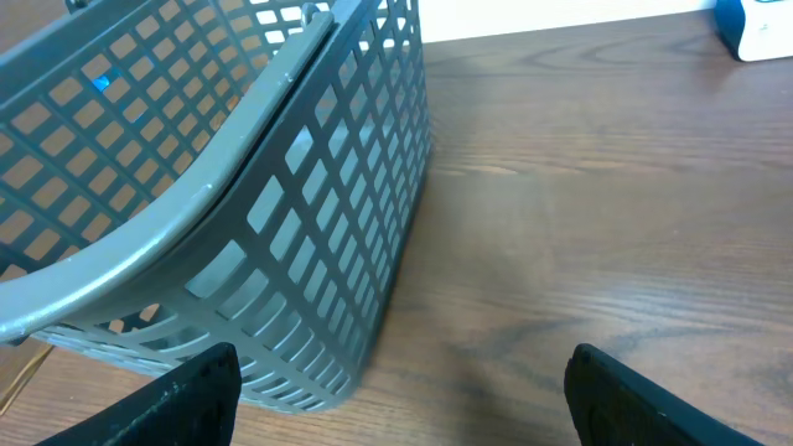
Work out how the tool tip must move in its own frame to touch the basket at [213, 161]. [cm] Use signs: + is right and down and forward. [-6.1, -3.2, 5.7]
